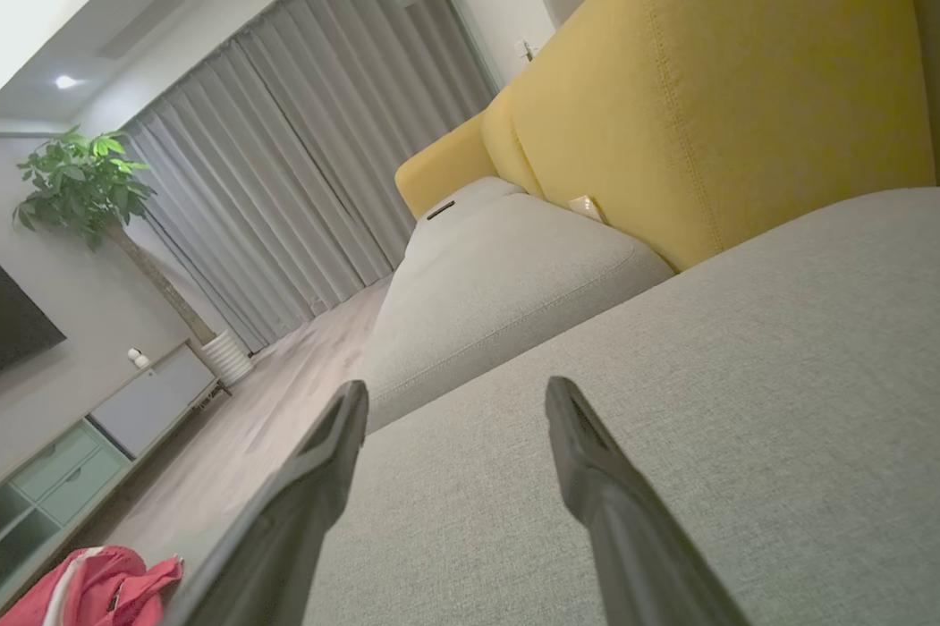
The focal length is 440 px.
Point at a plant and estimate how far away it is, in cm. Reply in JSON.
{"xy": [80, 173], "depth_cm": 264.2}
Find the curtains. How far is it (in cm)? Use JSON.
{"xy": [307, 161], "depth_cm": 354.1}
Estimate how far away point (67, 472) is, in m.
1.931
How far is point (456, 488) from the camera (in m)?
0.322
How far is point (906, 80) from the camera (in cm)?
46.6
